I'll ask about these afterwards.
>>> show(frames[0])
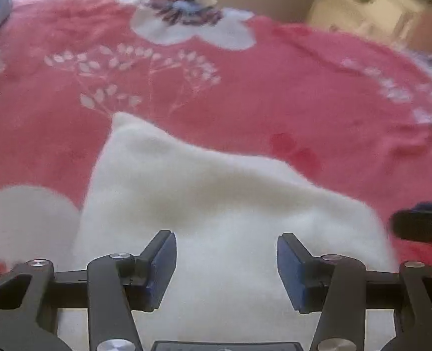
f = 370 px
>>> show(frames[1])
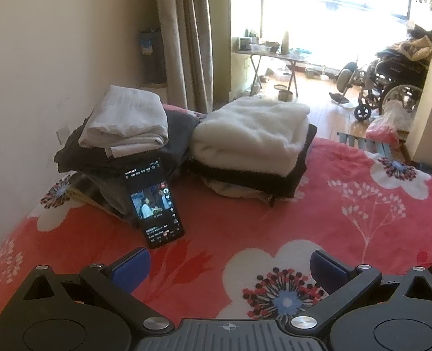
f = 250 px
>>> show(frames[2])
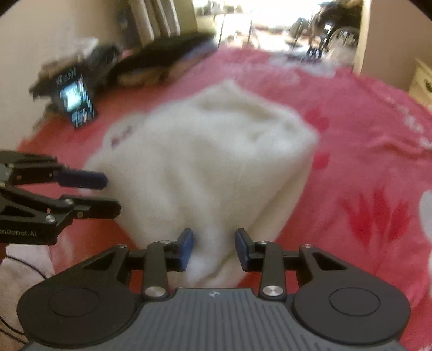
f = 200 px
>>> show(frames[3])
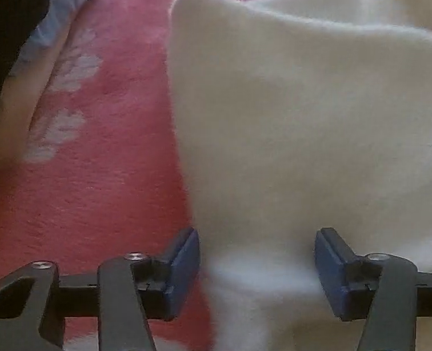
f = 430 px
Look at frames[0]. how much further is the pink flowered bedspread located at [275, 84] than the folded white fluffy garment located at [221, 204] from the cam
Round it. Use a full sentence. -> Taking the folded white fluffy garment located at [221, 204] as the reference, the pink flowered bedspread located at [275, 84] is farther away by 9 in.
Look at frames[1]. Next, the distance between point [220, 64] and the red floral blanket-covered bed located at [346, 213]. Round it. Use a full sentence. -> The vector from point [220, 64] to the red floral blanket-covered bed located at [346, 213] has a length of 69 in.
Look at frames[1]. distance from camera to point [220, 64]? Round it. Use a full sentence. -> The distance from the camera to point [220, 64] comes out to 75 in.
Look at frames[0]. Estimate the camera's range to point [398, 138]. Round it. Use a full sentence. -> Looking through the camera, point [398, 138] is about 19 in away.
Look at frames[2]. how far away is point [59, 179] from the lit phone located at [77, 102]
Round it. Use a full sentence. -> The lit phone located at [77, 102] and point [59, 179] are 15 in apart.
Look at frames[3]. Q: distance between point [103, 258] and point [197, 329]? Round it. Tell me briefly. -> Straight-line distance, point [103, 258] to point [197, 329]: 2 in.
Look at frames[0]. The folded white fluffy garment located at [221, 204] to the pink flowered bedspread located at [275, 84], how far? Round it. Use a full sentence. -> The folded white fluffy garment located at [221, 204] and the pink flowered bedspread located at [275, 84] sit about 11 in from each other.
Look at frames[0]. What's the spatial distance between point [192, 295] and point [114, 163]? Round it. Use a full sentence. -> The real-world distance between point [192, 295] and point [114, 163] is approximately 5 in.
